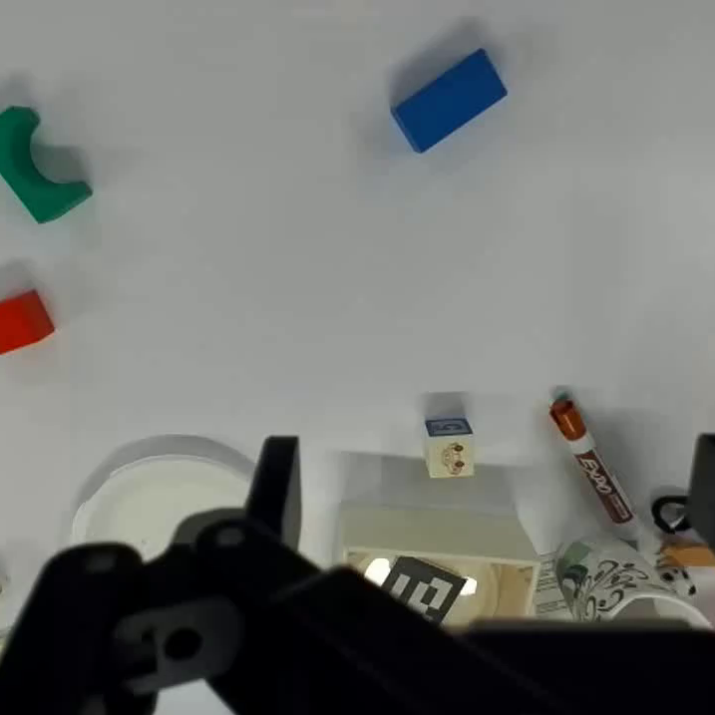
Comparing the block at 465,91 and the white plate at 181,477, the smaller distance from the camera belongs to the block.
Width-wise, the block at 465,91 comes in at 30 mm.
